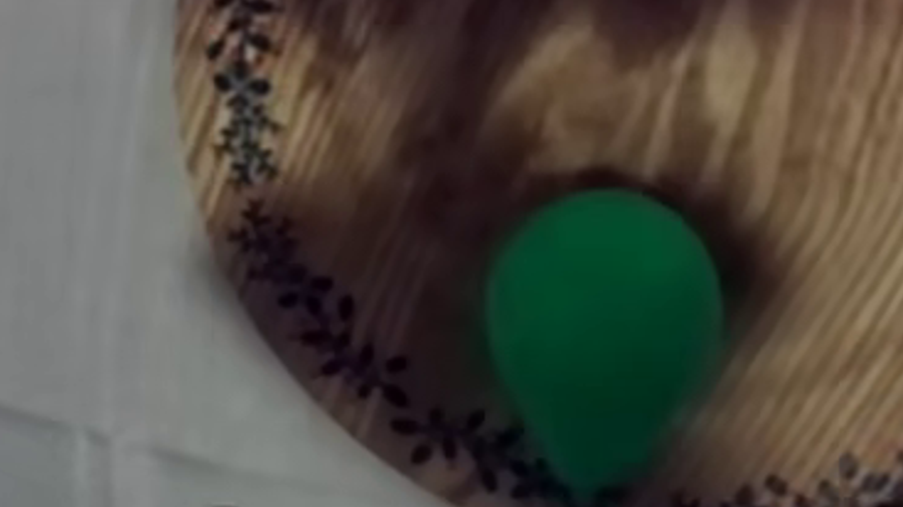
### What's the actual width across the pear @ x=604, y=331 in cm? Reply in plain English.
The pear @ x=604, y=331: about 6.2 cm.

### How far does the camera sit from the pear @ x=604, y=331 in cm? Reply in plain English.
23.1 cm, roughly.

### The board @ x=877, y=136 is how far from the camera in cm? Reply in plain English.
Maybe 26.0 cm.

